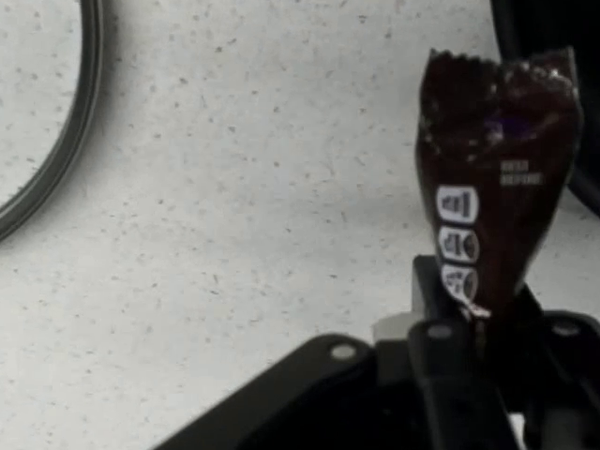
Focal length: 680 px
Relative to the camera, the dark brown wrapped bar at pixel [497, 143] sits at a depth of 126mm.
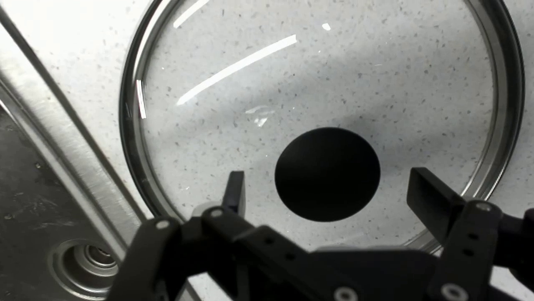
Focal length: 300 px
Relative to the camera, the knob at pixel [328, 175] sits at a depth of 167mm.
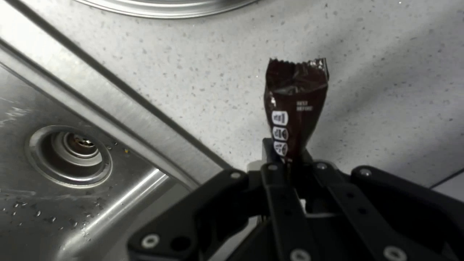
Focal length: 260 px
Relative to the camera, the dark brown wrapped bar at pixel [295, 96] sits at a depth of 125mm.
